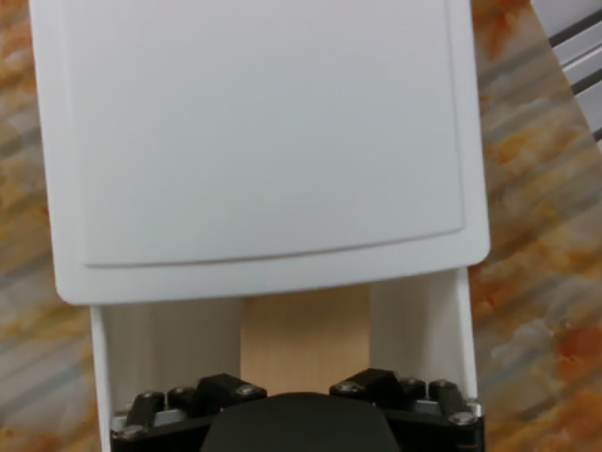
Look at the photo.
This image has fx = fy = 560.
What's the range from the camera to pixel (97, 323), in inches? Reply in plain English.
The camera sees pixel (97, 323) at a depth of 8.6 in.
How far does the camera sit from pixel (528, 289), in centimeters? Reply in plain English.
Looking through the camera, pixel (528, 289) is about 43.3 cm away.
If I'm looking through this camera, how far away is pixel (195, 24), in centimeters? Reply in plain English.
The camera is separated from pixel (195, 24) by 21.6 cm.
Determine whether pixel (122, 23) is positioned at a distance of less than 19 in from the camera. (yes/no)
yes
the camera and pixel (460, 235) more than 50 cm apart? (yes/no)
no
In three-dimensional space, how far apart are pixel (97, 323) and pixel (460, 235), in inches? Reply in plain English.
The vector from pixel (97, 323) to pixel (460, 235) has a length of 5.8 in.
